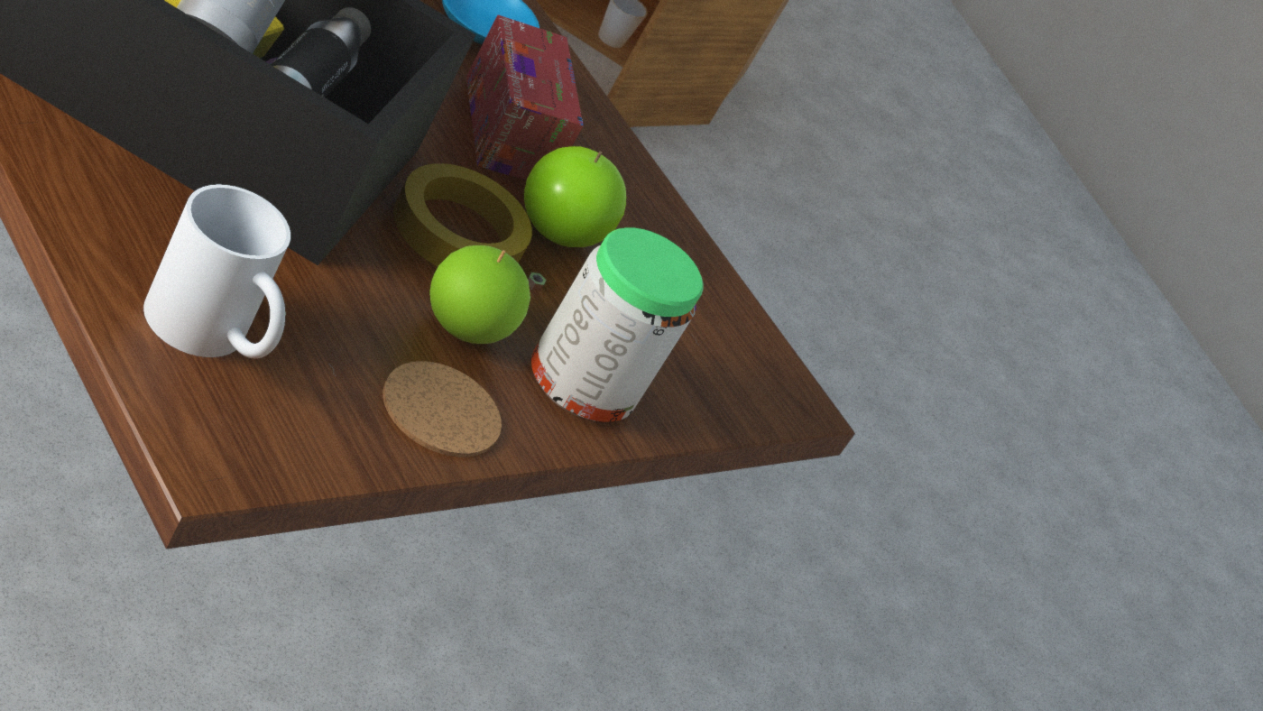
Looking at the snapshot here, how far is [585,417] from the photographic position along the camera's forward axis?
61.59 inches

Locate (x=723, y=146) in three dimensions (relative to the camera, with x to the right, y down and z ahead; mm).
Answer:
(160, -361, 3689)

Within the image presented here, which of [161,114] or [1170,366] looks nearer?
[161,114]

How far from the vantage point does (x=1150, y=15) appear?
4089 mm

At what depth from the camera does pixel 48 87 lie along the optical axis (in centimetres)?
155.1

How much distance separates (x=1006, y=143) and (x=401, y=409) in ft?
9.461

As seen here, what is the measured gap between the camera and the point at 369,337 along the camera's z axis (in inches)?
60.26

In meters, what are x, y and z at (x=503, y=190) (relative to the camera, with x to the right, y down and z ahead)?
(-0.101, -0.131, 1.696)

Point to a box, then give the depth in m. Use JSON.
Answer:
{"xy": [521, 97], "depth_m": 1.720}

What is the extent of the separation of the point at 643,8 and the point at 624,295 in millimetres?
2305

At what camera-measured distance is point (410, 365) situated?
1.522m

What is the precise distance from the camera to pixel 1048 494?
3.365 meters

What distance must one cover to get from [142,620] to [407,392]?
98.9cm

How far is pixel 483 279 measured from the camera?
1534mm

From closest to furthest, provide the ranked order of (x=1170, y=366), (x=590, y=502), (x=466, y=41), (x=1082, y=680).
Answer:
1. (x=466, y=41)
2. (x=590, y=502)
3. (x=1082, y=680)
4. (x=1170, y=366)

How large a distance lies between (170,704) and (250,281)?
102.7cm

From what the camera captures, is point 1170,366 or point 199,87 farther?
point 1170,366

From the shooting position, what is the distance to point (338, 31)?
1.599 m

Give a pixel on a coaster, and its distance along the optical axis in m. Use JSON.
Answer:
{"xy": [442, 409], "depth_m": 1.503}
